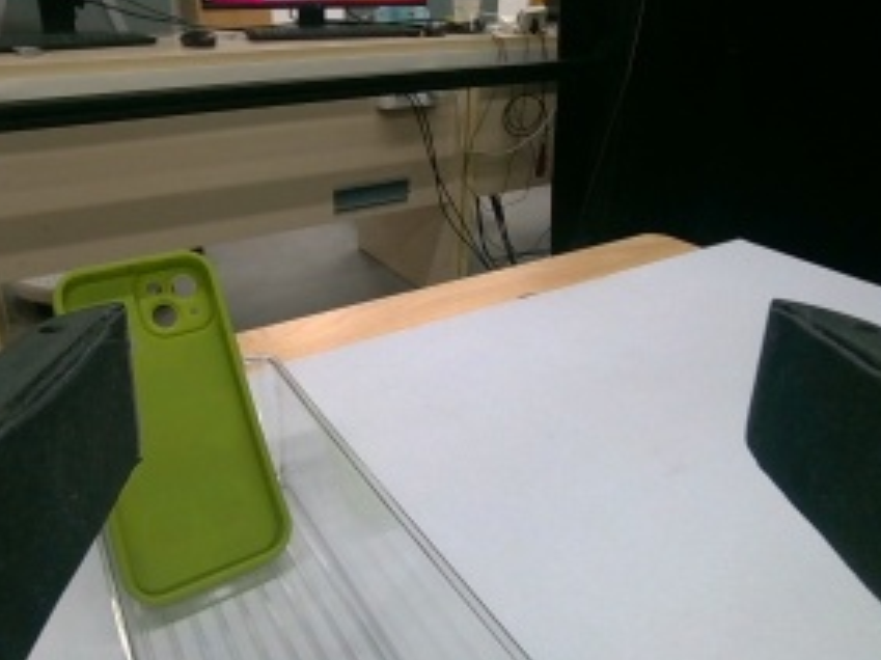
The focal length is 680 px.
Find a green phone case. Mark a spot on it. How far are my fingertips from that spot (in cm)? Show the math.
Where the fingertips would meet: pixel (426, 333), depth ≈ 11.4 cm
Green phone case: pixel (182, 421), depth ≈ 31.4 cm
Ahead = object depth − fingertip depth = 31.4 − 11.4 = 20.0 cm
Right of the fingertips ≈ -9.7 cm
Down from the fingertips ≈ 5.4 cm
Total distance = √(ahead² + right² + down²) = √(20.0² + (-9.7)² + 5.4²) = 22.9 cm
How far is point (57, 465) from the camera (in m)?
0.072
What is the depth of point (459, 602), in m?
0.210
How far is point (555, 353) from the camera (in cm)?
48.9
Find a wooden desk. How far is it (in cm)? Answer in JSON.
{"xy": [222, 150], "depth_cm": 148.2}
